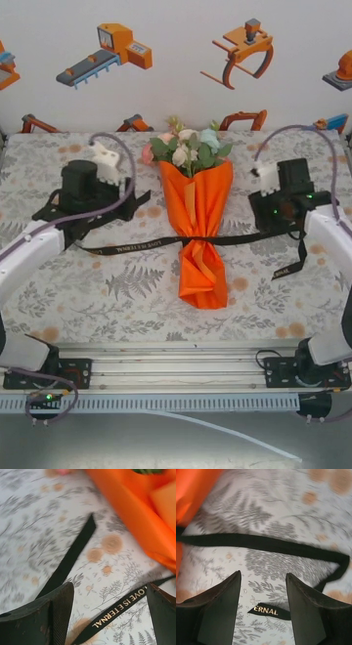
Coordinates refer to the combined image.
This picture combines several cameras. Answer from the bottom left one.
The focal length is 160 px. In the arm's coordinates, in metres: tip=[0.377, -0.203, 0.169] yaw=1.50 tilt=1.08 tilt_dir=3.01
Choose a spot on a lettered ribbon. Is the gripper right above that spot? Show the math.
Lettered ribbon: at (118, 608)
Going straight down, the gripper lands at: (101, 592)
Offset right in the image ≈ 0.032 m
Offset up in the image ≈ -0.029 m
Image right, in the arm's axes = (cos(yaw), sin(yaw)) = (cos(1.50), sin(1.50)) = (0.071, 0.997)
Image up, in the arm's axes = (-sin(yaw), cos(yaw)) = (-0.997, 0.071)
Move = offset right · image right + offset up · image up = 0.032 · (0.071, 0.997) + (-0.029) · (-0.997, 0.071) = (0.031, 0.030) m
New position = tip + move = (0.377, -0.203) + (0.031, 0.030) = (0.408, -0.173) m
Length of the move = √(0.031² + 0.030²) = 0.043 m
Lined up (within 0.02 m)? 0.043 ≥ 0.02, so no
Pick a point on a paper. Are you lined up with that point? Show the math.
Paper: at (174, 517)
Going straight down, the gripper lands at: (101, 592)
Offset right in the image ≈ 0.116 m
Offset up in the image ≈ 0.121 m
Image right, in the arm's axes = (cos(yaw), sin(yaw)) = (cos(1.50), sin(1.50)) = (0.071, 0.997)
Image up, in the arm's axes = (-sin(yaw), cos(yaw)) = (-0.997, 0.071)
Move = offset right · image right + offset up · image up = 0.116 · (0.071, 0.997) + 0.121 · (-0.997, 0.071) = (-0.112, 0.124) m
New position = tip + move = (0.377, -0.203) + (-0.112, 0.124) = (0.265, -0.079) m
Length of the move = √((-0.112)² + 0.124²) = 0.167 m
Lined up (within 0.02 m)? 0.167 ≥ 0.02, so no
